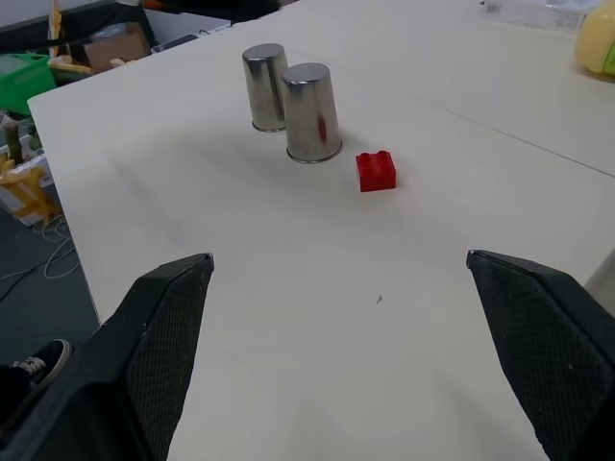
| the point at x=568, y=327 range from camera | 2.6in |
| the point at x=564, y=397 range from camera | 2.6in |
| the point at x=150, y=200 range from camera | 14.6in |
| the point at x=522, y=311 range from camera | 3.1in |
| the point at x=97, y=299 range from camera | 11.4in |
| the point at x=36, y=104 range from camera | 24.7in |
